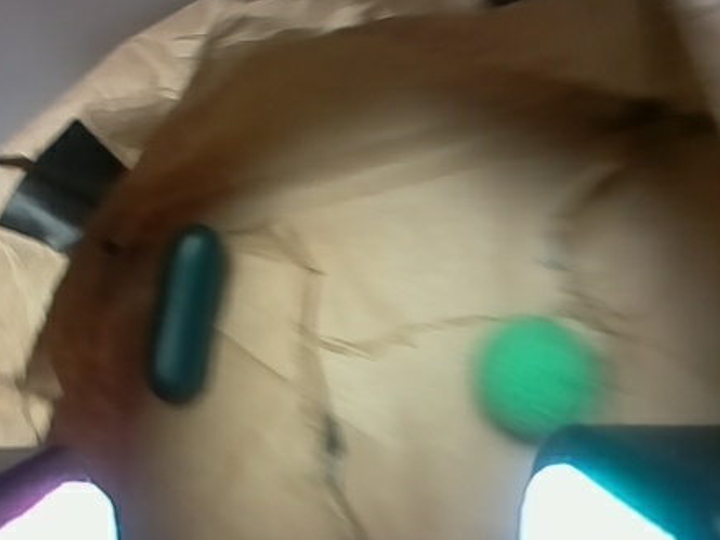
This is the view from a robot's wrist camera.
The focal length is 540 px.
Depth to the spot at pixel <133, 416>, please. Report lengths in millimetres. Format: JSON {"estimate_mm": 235}
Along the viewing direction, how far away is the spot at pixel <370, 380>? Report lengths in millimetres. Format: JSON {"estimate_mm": 226}
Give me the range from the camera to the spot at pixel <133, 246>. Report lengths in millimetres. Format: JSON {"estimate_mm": 254}
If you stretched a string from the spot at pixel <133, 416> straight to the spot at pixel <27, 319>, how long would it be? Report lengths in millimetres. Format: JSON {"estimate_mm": 101}
